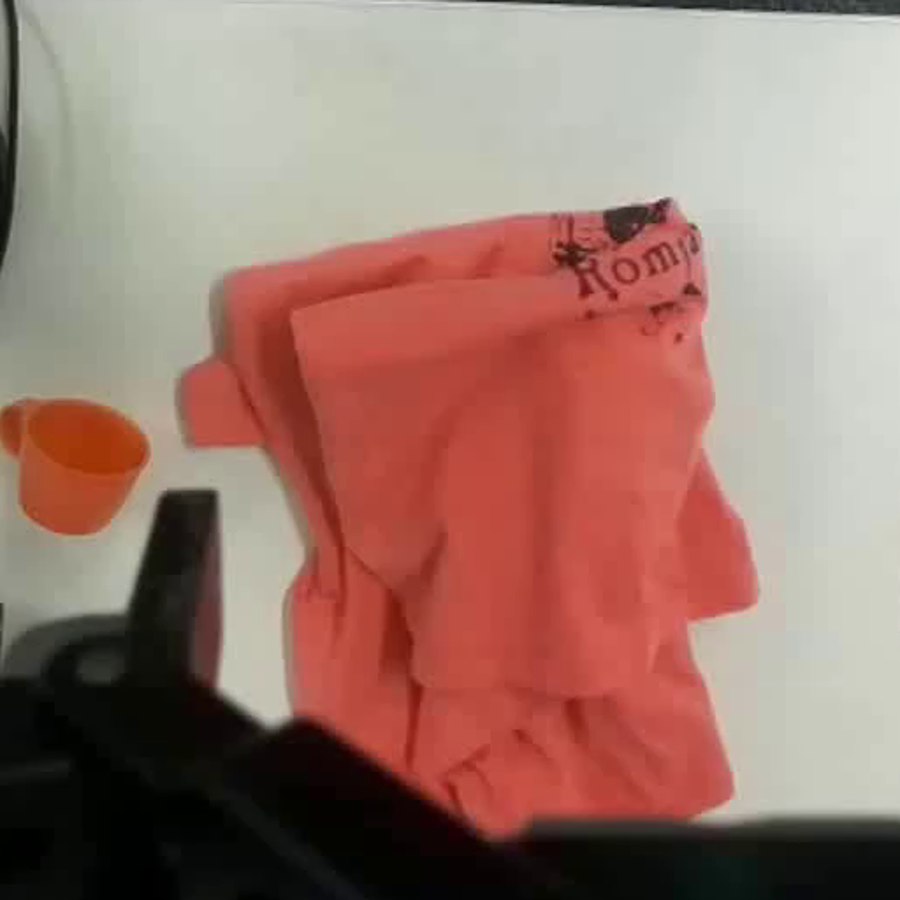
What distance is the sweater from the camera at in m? 0.56
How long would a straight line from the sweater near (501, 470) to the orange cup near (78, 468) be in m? 0.19
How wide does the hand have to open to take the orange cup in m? 0.06
